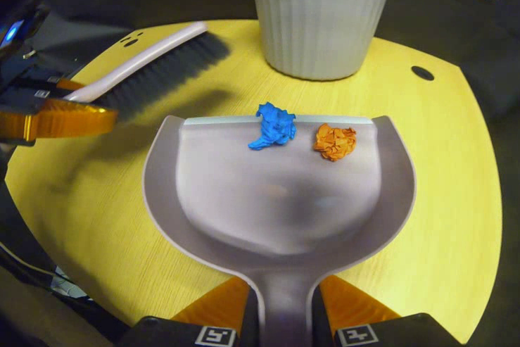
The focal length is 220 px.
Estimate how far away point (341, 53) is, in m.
0.29
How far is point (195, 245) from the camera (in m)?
0.14
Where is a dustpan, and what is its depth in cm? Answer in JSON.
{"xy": [279, 215], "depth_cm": 17.7}
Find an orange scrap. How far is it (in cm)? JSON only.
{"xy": [335, 141], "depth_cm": 19.0}
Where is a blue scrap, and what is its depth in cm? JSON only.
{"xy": [279, 130], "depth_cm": 19.3}
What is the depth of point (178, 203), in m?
0.17
